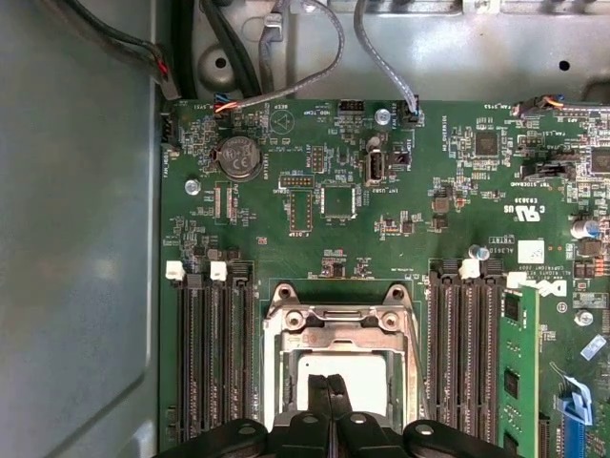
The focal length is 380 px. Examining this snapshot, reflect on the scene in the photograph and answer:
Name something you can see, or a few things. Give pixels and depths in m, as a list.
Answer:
- green motherboard (285, 229): 0.188 m

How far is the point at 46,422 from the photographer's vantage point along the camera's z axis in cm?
11.1

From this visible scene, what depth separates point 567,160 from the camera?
186 mm

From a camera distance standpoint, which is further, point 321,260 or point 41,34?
point 321,260

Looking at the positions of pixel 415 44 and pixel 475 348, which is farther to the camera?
pixel 415 44

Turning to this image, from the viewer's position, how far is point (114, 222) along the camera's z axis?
15.2cm

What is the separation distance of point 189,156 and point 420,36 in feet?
0.459

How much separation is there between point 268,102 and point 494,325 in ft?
0.513

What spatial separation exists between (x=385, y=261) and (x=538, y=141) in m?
0.098

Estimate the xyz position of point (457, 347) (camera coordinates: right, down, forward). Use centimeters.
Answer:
(7.5, 5.6, 18.3)

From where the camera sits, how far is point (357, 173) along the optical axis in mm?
188

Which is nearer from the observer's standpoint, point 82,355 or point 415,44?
point 82,355

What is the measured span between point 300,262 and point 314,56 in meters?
0.112

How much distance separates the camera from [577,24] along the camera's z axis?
201 millimetres

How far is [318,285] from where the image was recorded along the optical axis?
0.616 ft

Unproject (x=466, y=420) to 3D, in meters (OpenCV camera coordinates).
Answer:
(0.079, 0.092, 0.183)

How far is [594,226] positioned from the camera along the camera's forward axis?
0.178 metres

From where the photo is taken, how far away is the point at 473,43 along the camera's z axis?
0.202m
